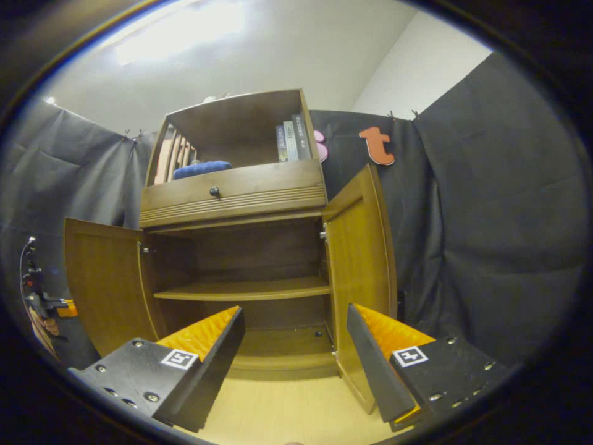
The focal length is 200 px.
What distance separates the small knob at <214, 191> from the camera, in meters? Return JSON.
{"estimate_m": 0.475}
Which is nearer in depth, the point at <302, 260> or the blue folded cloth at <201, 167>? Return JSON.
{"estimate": "blue folded cloth at <201, 167>"}
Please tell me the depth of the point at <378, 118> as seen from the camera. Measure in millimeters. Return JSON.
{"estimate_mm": 1056}
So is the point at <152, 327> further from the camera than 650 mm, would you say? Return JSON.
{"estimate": false}
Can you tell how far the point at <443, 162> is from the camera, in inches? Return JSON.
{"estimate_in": 33.7}
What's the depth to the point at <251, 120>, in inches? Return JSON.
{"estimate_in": 31.2}
